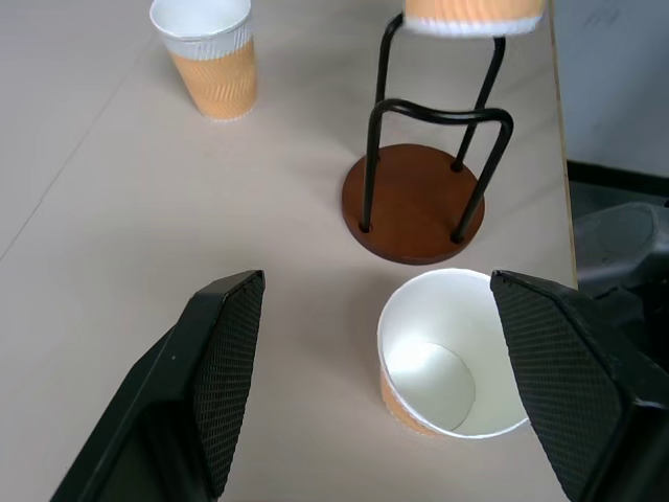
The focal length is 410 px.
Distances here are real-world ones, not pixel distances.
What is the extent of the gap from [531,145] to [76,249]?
0.365m

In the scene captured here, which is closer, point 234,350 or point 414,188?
point 234,350

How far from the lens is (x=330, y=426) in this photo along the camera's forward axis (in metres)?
0.241

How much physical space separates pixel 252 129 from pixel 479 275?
242 mm

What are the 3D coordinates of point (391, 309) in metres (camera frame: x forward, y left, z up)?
(0.197, -0.027, -0.027)

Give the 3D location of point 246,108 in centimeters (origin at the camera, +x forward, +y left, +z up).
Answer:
(35.5, 7.6, 12.5)

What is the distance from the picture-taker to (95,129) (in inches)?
14.14

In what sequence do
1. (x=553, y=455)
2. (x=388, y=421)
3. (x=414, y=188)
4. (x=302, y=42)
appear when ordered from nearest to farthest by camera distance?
(x=553, y=455)
(x=388, y=421)
(x=414, y=188)
(x=302, y=42)

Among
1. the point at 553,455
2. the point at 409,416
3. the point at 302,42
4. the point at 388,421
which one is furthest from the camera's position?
the point at 302,42

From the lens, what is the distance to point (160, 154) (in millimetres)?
342

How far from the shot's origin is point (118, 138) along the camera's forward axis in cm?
35.2

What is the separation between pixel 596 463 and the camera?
0.211ft

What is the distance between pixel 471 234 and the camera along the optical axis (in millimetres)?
294

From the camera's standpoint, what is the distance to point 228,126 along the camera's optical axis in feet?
1.163

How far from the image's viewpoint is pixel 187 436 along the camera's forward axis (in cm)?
6.2

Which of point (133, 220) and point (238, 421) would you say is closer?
point (238, 421)

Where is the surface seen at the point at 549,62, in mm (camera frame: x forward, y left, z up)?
(382, -202, 179)

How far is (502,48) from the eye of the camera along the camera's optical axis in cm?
22.8

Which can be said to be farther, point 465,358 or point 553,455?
point 465,358

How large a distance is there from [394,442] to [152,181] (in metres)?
0.263

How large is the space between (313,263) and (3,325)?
0.215 metres

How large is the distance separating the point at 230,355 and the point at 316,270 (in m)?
0.212
